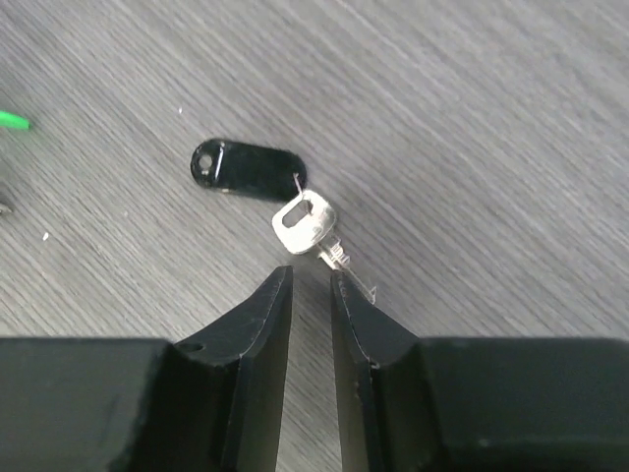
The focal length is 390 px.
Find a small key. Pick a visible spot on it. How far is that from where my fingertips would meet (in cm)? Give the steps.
Where the fingertips would meet: pixel (308, 282), depth ~ 14.9 cm
Small key: pixel (311, 233), depth ~ 15.3 cm
Forward = object depth - fingertip depth = 15.3 - 14.9 = 0.4 cm
Right of the fingertips ~ 0.1 cm
Down from the fingertips ~ -1.9 cm
Straight-line distance = sqrt(forward**2 + right**2 + down**2) = sqrt(0.4**2 + 0.1**2 + (-1.9)**2) = 1.9 cm
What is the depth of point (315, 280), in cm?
15.6
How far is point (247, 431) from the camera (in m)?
0.064
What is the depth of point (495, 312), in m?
0.153
